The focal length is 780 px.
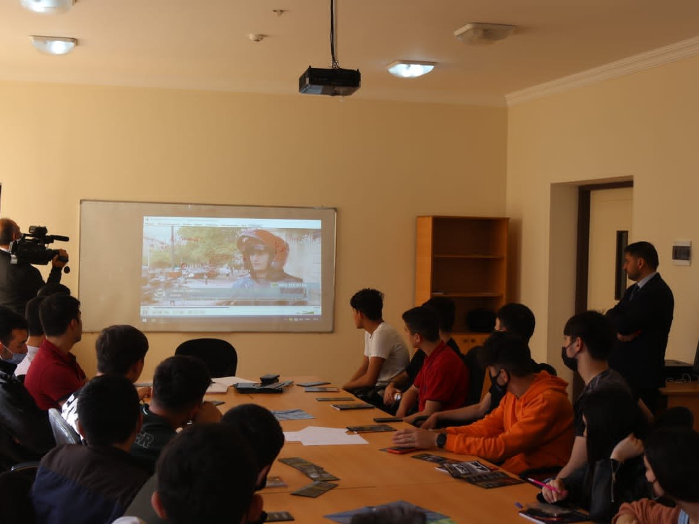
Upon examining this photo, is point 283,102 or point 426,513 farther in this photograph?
point 283,102

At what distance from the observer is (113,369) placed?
11.2ft

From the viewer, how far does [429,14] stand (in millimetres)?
4974

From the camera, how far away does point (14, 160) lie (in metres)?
6.65

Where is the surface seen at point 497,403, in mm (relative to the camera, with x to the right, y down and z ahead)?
(766, 729, 4027)

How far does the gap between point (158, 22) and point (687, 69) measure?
12.0ft

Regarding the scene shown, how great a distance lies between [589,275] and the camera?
22.9 ft

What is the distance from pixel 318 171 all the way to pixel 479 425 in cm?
402

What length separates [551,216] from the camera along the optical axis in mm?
6966

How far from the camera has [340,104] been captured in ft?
23.9

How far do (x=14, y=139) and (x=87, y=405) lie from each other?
5024 millimetres

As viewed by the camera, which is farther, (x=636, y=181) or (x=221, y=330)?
(x=221, y=330)

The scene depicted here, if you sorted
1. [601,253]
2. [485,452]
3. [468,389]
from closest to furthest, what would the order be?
[485,452], [468,389], [601,253]

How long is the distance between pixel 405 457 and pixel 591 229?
4314 millimetres

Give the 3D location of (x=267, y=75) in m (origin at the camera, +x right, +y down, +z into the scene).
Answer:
(-0.72, -1.65, 6.87)

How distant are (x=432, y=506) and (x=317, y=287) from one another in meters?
4.76

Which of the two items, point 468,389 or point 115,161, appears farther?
point 115,161

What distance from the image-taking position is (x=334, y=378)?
7323mm

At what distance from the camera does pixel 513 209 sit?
761cm

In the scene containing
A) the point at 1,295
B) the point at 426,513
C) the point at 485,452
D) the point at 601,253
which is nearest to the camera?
the point at 426,513

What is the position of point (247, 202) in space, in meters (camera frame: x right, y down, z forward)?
(-0.93, -0.54, 7.12)

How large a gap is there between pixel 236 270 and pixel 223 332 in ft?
1.89

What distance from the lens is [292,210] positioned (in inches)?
284
